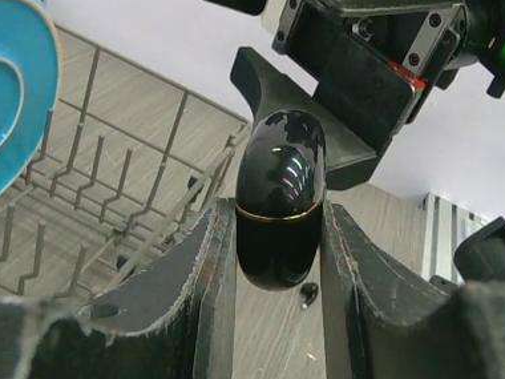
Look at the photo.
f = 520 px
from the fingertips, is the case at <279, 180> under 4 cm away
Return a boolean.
true
